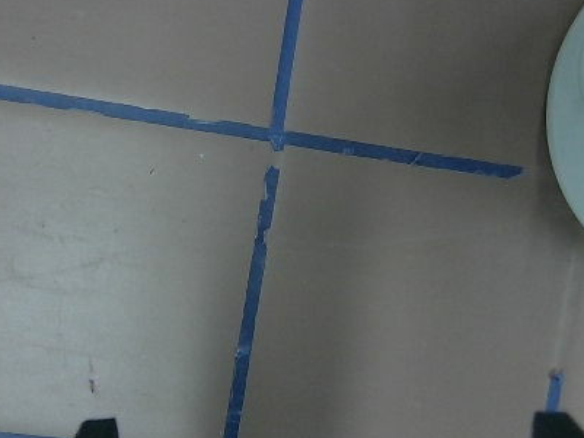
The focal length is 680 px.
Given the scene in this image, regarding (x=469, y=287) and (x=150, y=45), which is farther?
(x=469, y=287)

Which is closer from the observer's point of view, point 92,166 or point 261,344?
point 92,166

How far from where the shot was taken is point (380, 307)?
1.631 feet

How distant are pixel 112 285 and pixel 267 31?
0.680 feet

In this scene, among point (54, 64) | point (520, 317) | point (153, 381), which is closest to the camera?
point (54, 64)

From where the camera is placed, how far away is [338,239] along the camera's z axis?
0.49m

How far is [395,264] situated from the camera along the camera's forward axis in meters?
0.49

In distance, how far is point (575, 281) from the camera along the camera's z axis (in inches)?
20.32

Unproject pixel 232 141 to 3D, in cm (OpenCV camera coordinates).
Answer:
(-4.2, -5.4, 46.9)

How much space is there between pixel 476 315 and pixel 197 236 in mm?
214

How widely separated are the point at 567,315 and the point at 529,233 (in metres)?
0.07

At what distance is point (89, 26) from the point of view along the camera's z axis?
1.468ft

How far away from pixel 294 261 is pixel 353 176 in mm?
73

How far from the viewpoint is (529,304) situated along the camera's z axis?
0.51 m

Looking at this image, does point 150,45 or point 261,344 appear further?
point 261,344

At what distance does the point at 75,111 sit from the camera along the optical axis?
452mm

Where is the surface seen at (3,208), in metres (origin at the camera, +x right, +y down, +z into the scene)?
(-0.196, -0.007, 0.452)

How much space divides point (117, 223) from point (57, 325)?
8.2cm

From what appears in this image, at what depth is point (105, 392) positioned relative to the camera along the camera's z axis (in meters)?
0.47

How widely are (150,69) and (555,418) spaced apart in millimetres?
376

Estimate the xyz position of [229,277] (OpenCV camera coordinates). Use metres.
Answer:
(-0.044, 0.041, 0.479)

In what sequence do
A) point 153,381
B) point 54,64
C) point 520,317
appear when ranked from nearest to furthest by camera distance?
point 54,64
point 153,381
point 520,317

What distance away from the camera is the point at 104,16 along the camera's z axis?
0.45 meters
